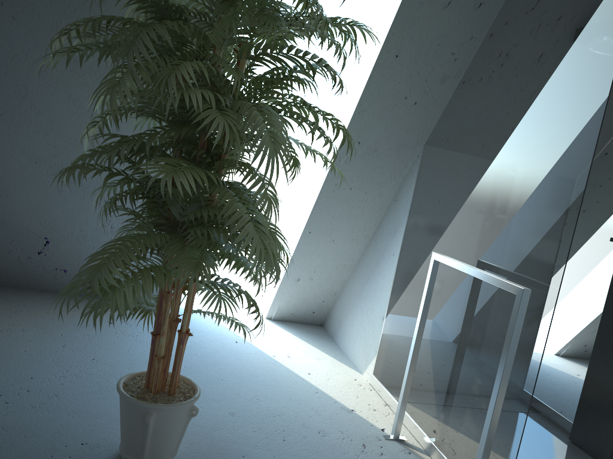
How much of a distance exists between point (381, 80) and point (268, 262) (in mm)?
1439

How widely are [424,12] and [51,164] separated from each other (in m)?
2.00

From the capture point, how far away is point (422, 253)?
266cm

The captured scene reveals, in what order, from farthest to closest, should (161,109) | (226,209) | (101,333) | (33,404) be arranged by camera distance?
(101,333) → (33,404) → (161,109) → (226,209)

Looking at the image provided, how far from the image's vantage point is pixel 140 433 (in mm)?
1742

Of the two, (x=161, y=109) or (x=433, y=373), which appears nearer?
(x=161, y=109)

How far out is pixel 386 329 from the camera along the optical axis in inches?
115

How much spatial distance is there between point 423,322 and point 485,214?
1.76 ft

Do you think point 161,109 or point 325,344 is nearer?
point 161,109

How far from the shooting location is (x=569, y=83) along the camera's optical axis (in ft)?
6.07

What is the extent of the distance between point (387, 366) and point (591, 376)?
3.37 feet

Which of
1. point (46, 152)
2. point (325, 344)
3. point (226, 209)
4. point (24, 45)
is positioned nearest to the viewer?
point (226, 209)

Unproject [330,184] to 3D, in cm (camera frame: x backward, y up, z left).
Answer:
(-301, 25, -13)

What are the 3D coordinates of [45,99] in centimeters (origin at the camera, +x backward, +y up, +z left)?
(-251, 62, 124)

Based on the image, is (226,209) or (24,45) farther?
(24,45)

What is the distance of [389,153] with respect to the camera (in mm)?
2883

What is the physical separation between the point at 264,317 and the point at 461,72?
2186 millimetres

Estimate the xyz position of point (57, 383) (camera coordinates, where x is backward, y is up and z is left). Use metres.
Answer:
(-2.26, -0.66, 1.06)

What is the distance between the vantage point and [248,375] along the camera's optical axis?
276 cm

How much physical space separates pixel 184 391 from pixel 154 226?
597mm

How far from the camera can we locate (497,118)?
2.23 meters

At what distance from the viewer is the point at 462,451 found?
208 centimetres

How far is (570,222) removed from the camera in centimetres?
174
